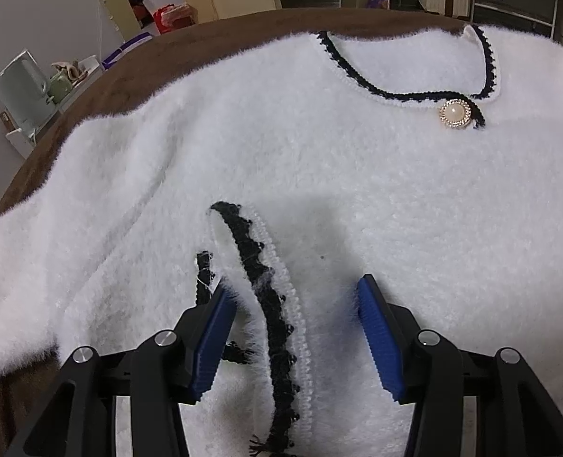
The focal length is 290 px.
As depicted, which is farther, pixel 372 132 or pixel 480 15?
pixel 480 15

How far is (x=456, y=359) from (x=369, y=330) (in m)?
0.033

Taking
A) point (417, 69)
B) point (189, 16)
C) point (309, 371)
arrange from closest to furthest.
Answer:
point (309, 371) → point (417, 69) → point (189, 16)

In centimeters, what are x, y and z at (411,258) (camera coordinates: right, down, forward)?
(5.2, 1.2, 10.7)

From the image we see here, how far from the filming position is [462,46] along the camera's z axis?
17.3cm

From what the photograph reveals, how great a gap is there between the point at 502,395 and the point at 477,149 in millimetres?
125

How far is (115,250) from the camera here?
0.431ft

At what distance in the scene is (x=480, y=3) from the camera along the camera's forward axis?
932 millimetres

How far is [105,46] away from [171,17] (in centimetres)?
107.1

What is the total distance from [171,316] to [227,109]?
5.19 inches

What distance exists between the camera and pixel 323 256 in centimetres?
11.3

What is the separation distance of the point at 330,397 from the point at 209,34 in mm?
393

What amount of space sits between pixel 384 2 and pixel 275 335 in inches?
70.49

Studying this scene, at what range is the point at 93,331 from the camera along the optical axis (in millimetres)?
111

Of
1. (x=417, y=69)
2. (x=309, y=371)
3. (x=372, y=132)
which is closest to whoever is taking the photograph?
(x=309, y=371)

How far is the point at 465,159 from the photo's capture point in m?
0.122

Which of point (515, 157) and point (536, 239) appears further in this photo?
point (515, 157)

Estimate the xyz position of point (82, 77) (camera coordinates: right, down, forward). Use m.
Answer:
(-0.761, -0.551, 0.788)

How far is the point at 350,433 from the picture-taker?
0.081 m

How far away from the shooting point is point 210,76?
0.659 ft

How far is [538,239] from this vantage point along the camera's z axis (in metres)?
0.093

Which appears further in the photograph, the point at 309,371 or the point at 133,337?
the point at 133,337

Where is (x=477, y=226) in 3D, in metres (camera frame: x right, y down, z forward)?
(0.084, 0.000, 0.104)
